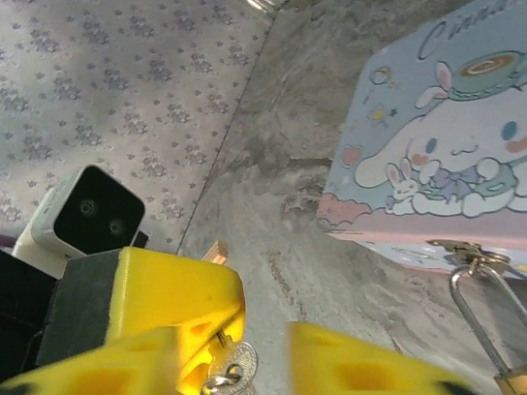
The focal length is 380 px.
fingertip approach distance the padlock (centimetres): 4.2
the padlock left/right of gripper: right
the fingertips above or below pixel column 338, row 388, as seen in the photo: above
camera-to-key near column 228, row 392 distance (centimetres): 10.0
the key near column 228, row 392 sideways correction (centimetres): 0.2 to the left
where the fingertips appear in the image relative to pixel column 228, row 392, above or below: above
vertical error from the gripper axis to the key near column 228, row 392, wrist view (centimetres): 1.7 down
